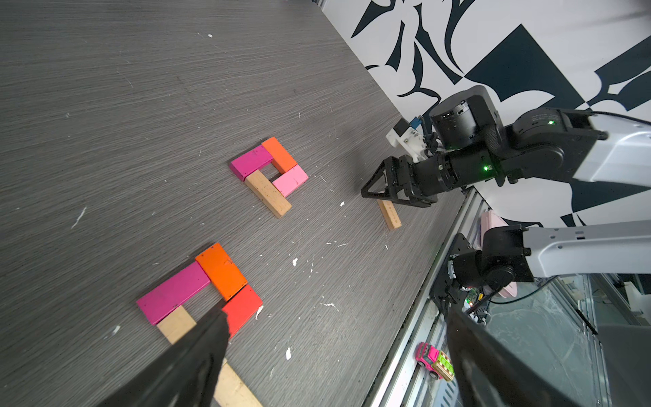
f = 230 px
Lining my fingers up with the light pink block near x=295, y=177 takes a sideways move of 6.1 cm to the left.
The distance separating the orange block near x=222, y=272 from the fingertips is 22.0 cm.
Looking down the gripper's axis, the fingertips are behind the light pink block near x=295, y=177 by 28.9 cm.
The forward distance from the fingertips along the gripper's axis to the magenta block near x=186, y=283 is 11.9 cm.
Measured sideways from the fingers, the position of the magenta block near x=186, y=283 is 15.9 cm to the left.
